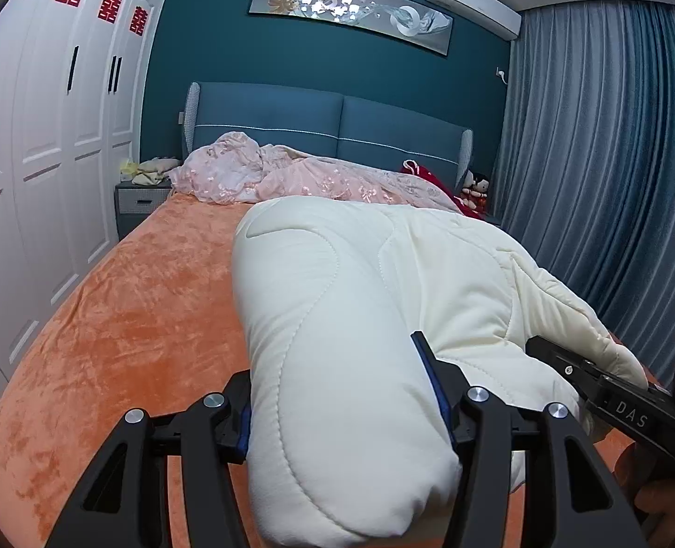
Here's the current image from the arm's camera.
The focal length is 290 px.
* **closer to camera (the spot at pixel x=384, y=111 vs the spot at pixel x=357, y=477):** the spot at pixel x=357, y=477
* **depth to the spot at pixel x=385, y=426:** 2.6 inches
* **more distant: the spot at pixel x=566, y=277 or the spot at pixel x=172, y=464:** the spot at pixel x=566, y=277
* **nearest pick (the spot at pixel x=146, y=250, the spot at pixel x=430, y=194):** the spot at pixel x=146, y=250
